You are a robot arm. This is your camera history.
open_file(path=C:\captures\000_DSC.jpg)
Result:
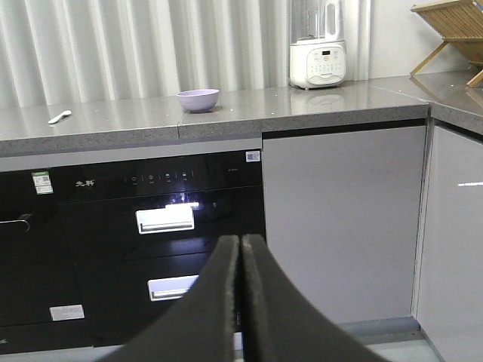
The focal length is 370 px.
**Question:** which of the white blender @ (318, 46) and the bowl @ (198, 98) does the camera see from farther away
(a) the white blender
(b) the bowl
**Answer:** (a)

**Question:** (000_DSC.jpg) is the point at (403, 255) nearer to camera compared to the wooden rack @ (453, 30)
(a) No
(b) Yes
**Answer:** (b)

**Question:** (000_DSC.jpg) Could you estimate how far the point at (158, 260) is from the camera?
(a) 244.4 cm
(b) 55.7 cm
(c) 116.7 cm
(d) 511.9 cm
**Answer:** (c)

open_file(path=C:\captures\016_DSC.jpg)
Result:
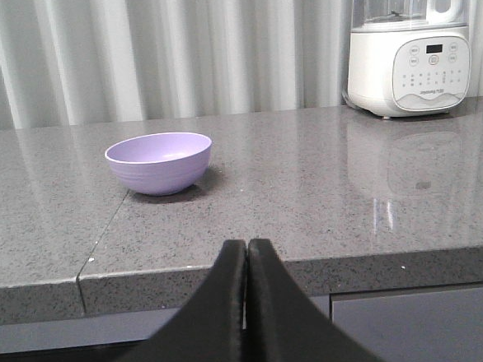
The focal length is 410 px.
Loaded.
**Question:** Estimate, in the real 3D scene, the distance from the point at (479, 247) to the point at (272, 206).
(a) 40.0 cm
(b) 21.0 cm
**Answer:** (b)

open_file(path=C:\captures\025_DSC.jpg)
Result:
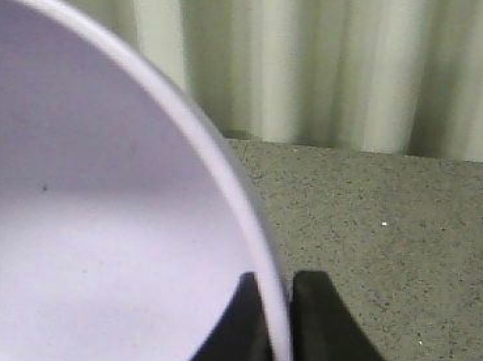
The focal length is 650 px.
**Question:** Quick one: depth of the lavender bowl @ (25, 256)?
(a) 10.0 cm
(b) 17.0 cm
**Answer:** (b)

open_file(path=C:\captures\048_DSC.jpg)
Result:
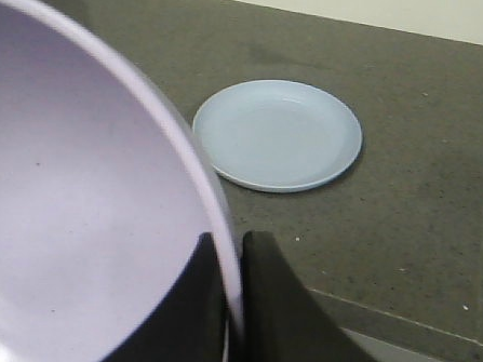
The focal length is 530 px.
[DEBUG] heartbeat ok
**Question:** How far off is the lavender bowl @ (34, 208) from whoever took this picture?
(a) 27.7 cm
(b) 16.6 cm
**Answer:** (b)

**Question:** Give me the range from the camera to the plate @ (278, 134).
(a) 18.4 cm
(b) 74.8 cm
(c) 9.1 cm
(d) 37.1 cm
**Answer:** (b)

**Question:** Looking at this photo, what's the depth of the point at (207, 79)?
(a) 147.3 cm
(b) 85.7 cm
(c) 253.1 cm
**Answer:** (b)

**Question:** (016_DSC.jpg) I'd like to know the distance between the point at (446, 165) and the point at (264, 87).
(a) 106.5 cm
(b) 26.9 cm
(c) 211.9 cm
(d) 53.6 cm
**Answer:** (d)

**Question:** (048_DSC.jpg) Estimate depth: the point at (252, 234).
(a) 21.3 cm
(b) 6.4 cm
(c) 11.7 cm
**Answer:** (c)

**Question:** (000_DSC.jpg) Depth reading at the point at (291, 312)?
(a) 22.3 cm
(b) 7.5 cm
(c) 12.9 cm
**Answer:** (b)

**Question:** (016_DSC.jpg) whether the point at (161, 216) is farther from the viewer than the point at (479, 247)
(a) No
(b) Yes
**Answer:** (b)

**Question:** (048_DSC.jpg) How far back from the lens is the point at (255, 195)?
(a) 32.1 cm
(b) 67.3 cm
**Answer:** (b)

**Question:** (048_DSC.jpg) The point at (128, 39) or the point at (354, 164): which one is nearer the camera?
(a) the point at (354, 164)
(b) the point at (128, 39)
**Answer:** (a)

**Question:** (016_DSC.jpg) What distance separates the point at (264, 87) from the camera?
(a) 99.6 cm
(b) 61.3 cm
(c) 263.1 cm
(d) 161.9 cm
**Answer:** (a)

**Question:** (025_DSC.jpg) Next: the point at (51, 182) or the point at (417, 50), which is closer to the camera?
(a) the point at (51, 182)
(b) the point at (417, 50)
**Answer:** (a)

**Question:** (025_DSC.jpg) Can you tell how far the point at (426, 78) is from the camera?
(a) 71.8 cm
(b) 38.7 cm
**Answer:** (a)

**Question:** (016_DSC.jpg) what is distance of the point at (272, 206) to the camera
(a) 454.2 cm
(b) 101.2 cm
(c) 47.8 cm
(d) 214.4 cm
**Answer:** (c)

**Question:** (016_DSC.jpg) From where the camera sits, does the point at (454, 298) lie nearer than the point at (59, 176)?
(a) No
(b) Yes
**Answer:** (b)

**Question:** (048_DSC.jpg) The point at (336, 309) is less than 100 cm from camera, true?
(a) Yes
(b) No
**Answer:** (a)

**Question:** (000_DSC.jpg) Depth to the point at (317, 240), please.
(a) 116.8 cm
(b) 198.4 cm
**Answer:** (a)

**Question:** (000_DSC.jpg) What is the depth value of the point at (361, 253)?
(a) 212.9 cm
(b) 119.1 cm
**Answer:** (b)

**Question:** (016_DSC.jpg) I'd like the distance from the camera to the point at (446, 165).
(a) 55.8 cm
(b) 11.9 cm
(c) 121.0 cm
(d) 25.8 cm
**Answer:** (a)

